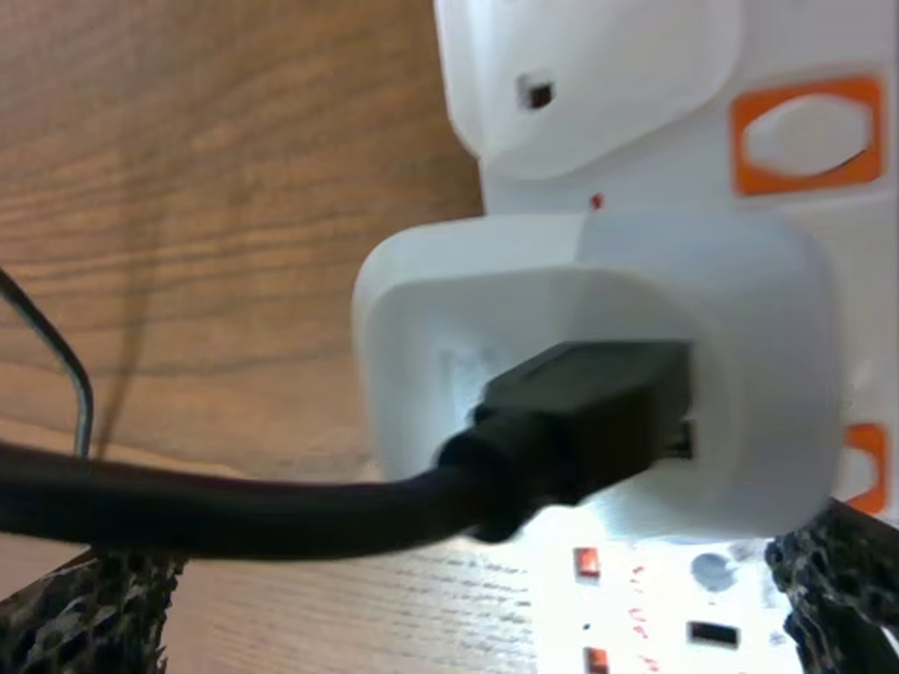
Tell me the sideways offset of the white adapter at (484, 289) relative to the end effector. Measure in millimeters.
=> 5 millimeters right
Tell me the up/down offset of the white adapter at (484, 289) relative to the end effector's line of sight in the wrist image.
A: 43 millimeters up B: 43 millimeters down
=> A
